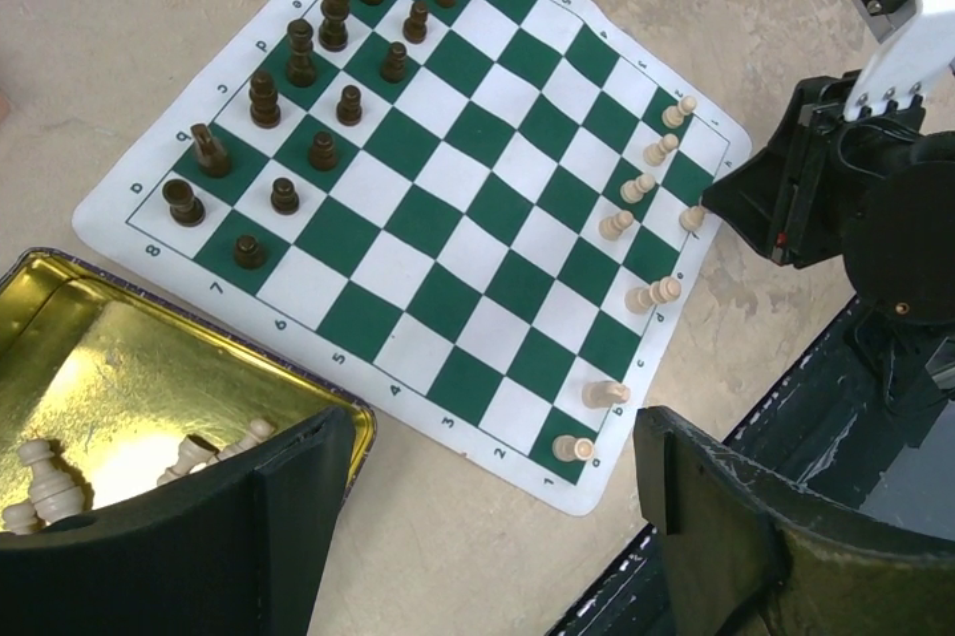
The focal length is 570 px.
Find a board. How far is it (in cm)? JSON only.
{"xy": [437, 290], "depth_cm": 34.9}
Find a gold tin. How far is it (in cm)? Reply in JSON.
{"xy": [97, 371], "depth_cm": 27.9}
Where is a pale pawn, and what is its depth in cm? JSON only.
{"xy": [664, 291], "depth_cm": 35.7}
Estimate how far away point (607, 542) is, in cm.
36.5
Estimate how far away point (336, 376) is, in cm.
32.0
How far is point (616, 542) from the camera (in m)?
0.37
